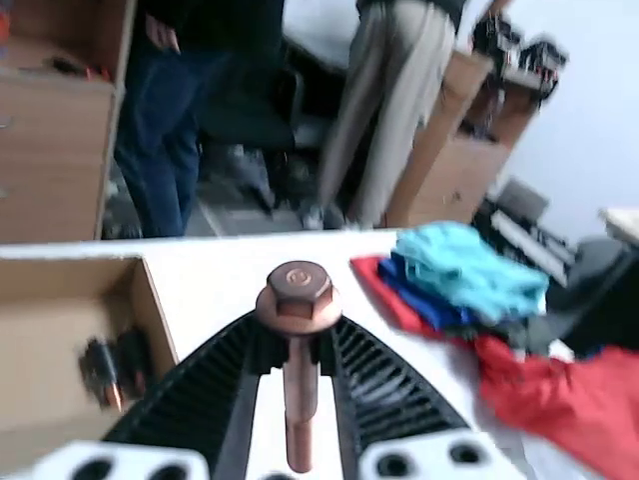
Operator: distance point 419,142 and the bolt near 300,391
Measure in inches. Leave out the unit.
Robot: 78.3
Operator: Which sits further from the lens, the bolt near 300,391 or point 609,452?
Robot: point 609,452
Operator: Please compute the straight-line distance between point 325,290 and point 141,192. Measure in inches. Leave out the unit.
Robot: 53.0
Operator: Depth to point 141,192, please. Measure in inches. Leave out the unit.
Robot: 53.0
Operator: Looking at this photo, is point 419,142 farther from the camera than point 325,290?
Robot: yes
